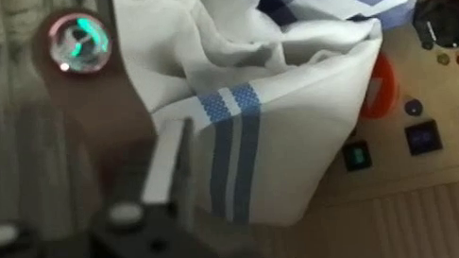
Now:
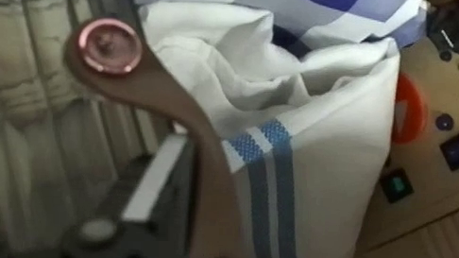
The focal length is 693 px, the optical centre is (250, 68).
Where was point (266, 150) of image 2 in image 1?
[235, 113]
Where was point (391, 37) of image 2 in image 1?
[377, 18]
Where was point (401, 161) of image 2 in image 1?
[366, 134]
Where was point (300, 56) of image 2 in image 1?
[284, 26]
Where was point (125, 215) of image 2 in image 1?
on the gripper
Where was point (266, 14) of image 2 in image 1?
out of view
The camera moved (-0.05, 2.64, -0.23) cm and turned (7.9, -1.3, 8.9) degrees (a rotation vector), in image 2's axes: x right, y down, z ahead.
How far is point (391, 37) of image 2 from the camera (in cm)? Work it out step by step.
In image 1: (377, 18)
Lens distortion: small
With the camera's turn undone = (377, 18) rotated by (-7.9, 1.3, -8.9) degrees = (391, 93)
Parallax in y = 93 - 37 = 56 px
Pixels from centre = 93 - 68 = 25 px
Depth = (focal length · move down - pixels from centre · move ahead) / parallax = (693 · 2.64 - 25 · (-0.23)) / 56 = (1829.52 - (-5.75)) / 56 = 1835.27 / 56 = 32.8 cm
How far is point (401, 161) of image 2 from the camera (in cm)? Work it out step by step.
In image 1: (366, 134)
Lens distortion: small
With the camera's turn undone = (366, 134) rotated by (-7.9, 1.3, -8.9) degrees = (401, 212)
Parallax in y = 212 - 161 = 51 px
Pixels from centre = 212 - 68 = 144 px
Depth = (focal length · move down - pixels from centre · move ahead) / parallax = (693 · 2.64 - 144 · (-0.23)) / 51 = (1829.52 - (-33.12)) / 51 = 1862.64 / 51 = 36.5 cm
